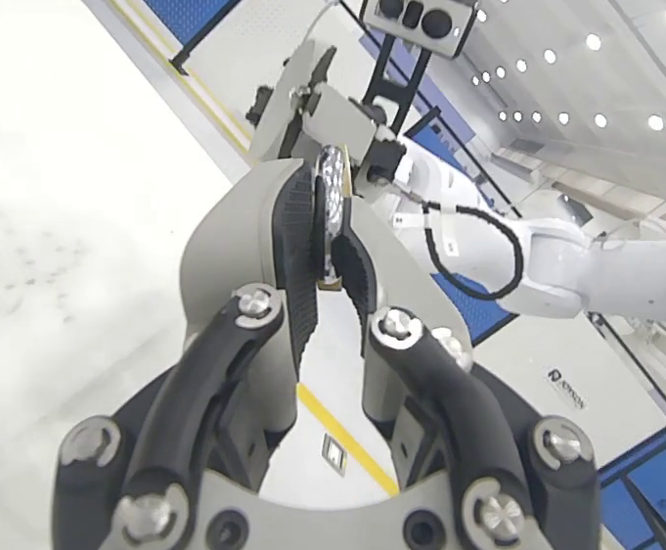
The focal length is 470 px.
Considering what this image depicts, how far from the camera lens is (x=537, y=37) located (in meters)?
6.456

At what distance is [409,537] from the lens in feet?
0.215

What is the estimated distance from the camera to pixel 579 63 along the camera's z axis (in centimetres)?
630.6

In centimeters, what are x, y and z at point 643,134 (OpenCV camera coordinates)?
(444.2, -196.9, 630.0)

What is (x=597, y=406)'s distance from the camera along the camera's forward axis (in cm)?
369.5

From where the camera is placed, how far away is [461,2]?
24.7 cm

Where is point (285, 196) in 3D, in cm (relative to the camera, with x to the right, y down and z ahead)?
(-1.2, -1.9, 11.2)

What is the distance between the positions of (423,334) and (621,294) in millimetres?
551

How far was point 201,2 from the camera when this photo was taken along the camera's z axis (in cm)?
288.3

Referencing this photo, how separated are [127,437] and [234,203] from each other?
54 mm

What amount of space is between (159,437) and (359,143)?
0.168 meters

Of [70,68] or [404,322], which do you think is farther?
[70,68]

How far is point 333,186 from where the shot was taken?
0.129 m

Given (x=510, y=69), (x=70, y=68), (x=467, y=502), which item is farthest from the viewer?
(x=510, y=69)

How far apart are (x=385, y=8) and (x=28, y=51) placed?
0.408 metres

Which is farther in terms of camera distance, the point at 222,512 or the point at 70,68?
the point at 70,68

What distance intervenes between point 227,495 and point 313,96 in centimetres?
15.1

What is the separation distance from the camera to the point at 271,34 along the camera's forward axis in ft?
9.529

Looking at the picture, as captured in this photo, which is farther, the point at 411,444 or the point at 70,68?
the point at 70,68

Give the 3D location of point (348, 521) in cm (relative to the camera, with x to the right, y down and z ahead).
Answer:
(0.2, 3.2, 6.6)

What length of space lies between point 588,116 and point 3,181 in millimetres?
8076

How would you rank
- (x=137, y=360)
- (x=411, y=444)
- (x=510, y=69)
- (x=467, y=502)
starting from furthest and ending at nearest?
(x=510, y=69), (x=137, y=360), (x=411, y=444), (x=467, y=502)

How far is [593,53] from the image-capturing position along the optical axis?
6.015 metres
